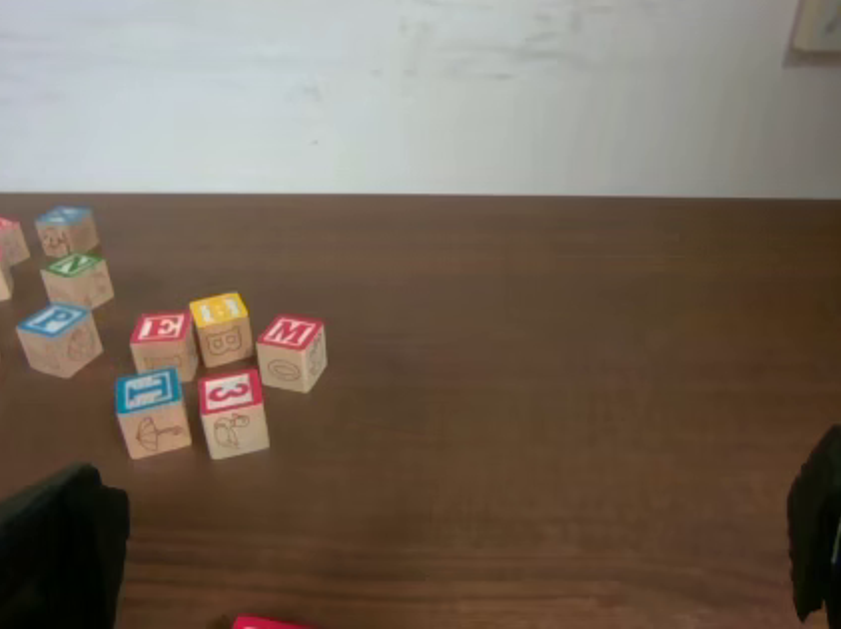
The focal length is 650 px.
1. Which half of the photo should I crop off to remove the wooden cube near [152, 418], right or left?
left
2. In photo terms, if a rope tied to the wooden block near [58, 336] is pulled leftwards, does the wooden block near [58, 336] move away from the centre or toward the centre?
away from the centre
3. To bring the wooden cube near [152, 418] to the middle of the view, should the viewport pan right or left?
left
